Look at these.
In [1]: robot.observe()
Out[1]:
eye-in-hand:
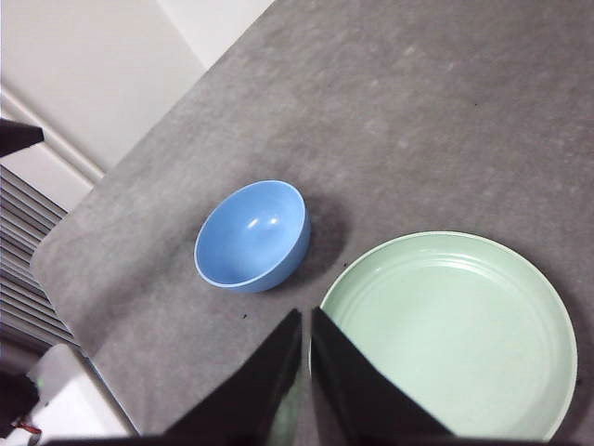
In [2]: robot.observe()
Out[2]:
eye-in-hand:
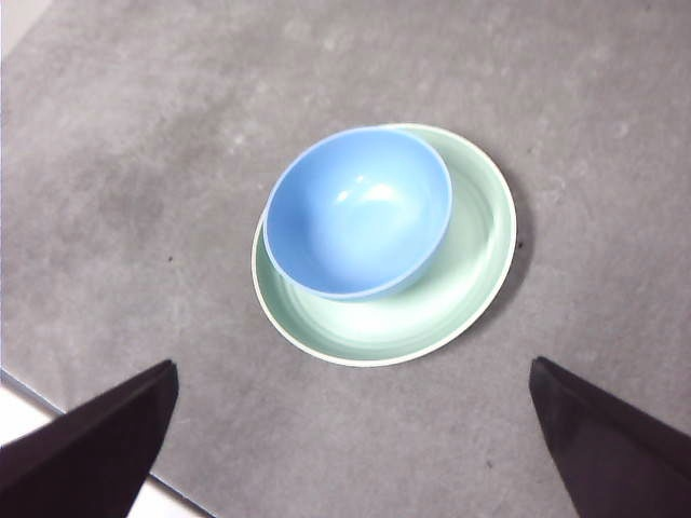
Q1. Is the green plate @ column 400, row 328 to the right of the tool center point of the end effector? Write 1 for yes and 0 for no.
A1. 1

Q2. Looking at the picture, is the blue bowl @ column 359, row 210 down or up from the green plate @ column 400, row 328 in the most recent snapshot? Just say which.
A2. up

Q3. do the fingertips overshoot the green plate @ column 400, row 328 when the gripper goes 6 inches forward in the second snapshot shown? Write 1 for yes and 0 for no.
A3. 0

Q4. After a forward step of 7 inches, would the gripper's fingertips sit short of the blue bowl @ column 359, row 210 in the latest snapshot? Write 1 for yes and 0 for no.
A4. 1

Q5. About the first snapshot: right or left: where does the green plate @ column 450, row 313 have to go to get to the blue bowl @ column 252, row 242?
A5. left

